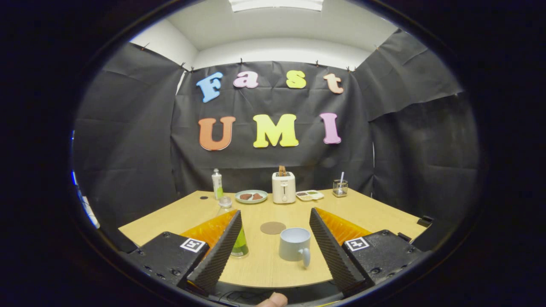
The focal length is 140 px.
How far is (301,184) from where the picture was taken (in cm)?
102.7

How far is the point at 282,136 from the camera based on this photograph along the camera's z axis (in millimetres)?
1048

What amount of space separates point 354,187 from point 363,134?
559 millimetres

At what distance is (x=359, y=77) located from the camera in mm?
1012

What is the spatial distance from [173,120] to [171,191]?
69.9cm

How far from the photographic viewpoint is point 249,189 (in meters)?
1.00

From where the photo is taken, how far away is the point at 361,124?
1.06 meters

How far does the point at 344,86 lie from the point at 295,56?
656 millimetres

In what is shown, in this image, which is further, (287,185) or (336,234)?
(287,185)

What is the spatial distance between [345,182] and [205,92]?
1400 mm

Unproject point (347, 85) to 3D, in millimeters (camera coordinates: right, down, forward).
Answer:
(731, -838, 1090)

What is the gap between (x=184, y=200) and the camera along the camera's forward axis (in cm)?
66.6

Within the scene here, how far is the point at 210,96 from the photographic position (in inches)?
40.00

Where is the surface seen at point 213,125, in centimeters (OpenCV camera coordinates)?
(-52.0, -28.4, 101.2)

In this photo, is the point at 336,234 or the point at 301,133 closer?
the point at 336,234

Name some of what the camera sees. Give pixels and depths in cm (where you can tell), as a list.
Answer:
- wooden table (383, 212): 39.7 cm
- grey cup (294, 244): 24.6 cm
- white toaster (283, 187): 70.9 cm
- slim bottle (217, 183): 76.3 cm
- clear bottle (240, 239)
- round brown coaster (273, 227): 44.4 cm

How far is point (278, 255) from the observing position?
0.28 metres

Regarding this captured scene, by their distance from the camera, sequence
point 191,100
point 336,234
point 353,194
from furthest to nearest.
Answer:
point 191,100 > point 353,194 > point 336,234
